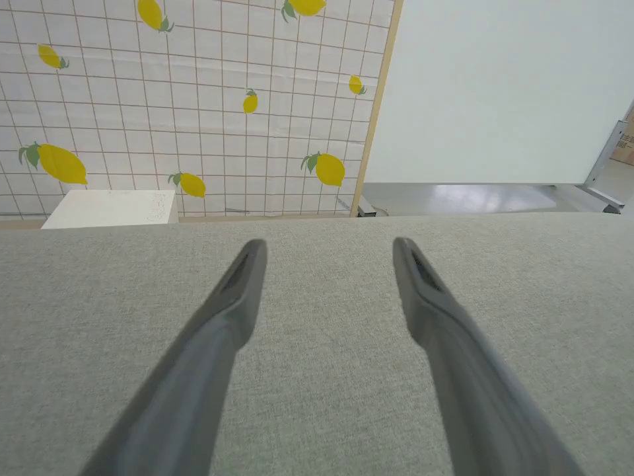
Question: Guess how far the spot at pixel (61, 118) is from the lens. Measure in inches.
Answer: 24.5

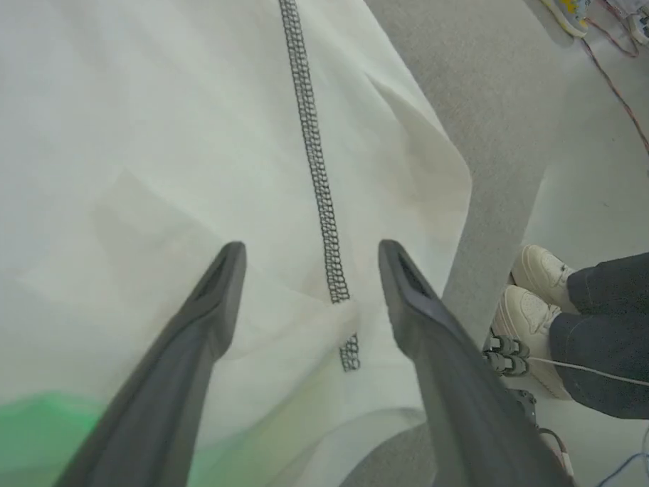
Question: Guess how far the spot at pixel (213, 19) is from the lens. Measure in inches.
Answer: 6.3

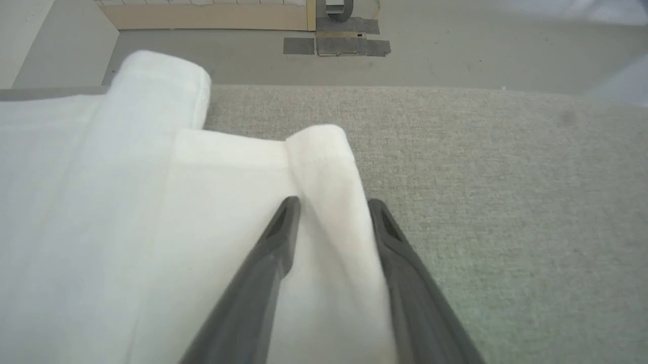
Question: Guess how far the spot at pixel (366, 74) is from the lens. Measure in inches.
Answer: 22.2

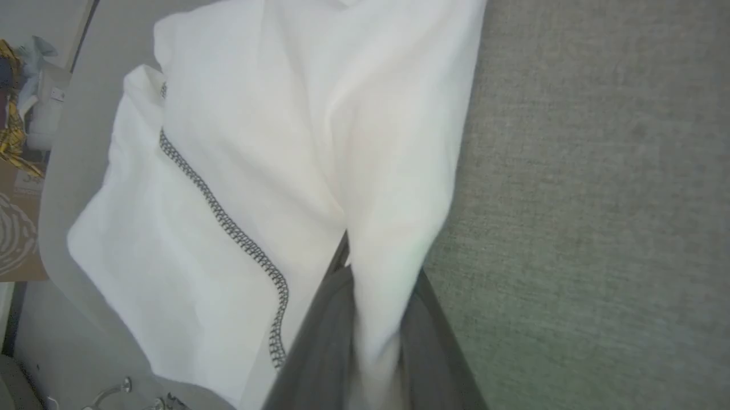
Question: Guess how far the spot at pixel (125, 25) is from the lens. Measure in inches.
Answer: 9.6

